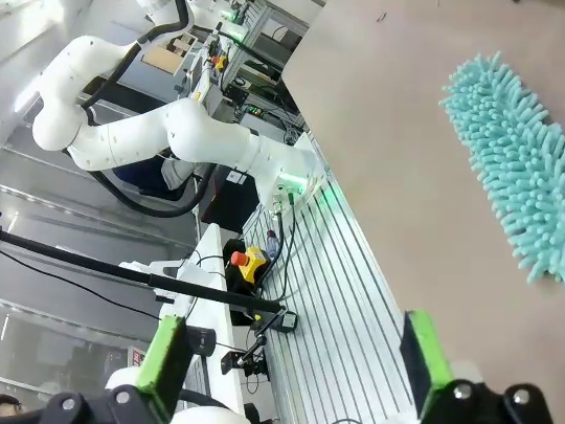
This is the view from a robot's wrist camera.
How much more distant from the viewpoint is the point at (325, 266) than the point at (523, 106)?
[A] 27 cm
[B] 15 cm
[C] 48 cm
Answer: C
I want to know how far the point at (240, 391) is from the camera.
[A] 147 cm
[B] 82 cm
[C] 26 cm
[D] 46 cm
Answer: B
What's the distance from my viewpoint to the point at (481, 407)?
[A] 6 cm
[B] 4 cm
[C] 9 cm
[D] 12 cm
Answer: C
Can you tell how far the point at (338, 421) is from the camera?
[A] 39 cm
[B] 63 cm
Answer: B
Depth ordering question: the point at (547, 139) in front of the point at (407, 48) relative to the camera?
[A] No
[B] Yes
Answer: B
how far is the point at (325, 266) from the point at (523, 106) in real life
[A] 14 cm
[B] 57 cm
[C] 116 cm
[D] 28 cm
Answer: B
